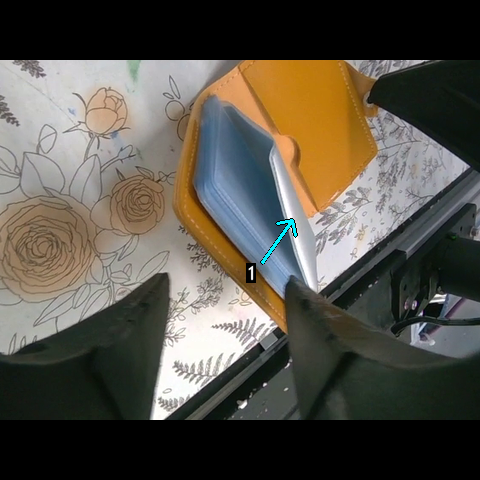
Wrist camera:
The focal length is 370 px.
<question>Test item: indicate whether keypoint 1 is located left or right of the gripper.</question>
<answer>right</answer>
